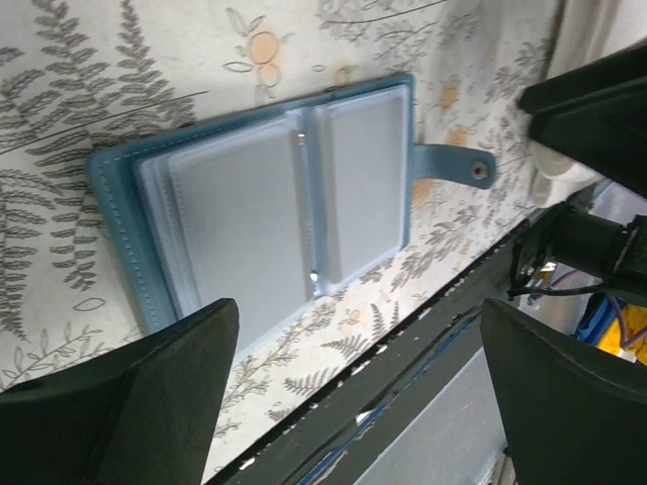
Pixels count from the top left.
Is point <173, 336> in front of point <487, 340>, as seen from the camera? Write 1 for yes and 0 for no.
1
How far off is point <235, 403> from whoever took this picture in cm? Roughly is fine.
22 cm
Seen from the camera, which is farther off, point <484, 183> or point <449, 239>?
point <449, 239>
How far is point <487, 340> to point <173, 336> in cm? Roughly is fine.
9 cm
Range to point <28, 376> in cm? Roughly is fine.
15 cm
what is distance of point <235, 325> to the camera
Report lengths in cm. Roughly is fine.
15 cm
